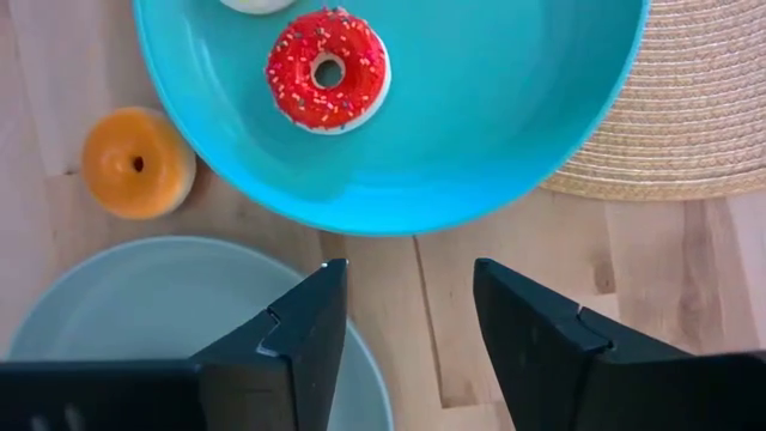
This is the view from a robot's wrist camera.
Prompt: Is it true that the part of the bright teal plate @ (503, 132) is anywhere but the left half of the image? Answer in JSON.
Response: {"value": "yes"}

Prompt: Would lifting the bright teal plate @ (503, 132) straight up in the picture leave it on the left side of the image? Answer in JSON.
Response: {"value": "no"}

